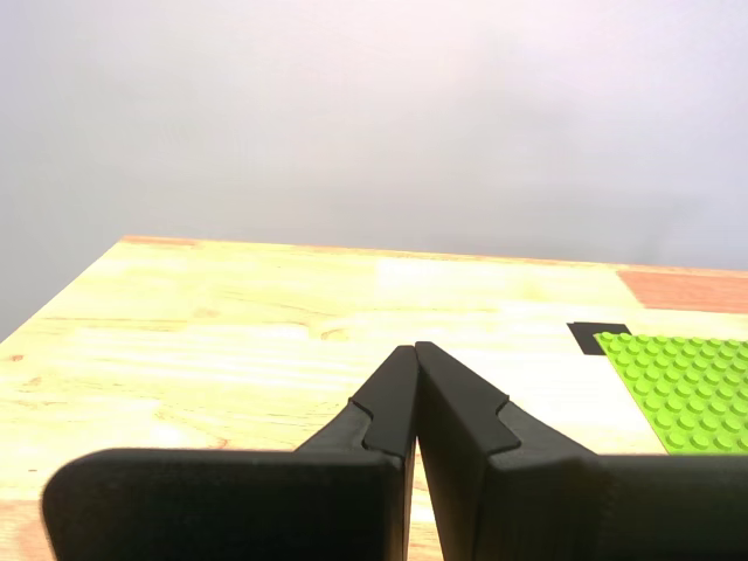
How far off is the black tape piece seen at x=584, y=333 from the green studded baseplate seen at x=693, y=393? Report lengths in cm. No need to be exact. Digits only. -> 9
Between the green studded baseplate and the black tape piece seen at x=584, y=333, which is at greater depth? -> black tape piece
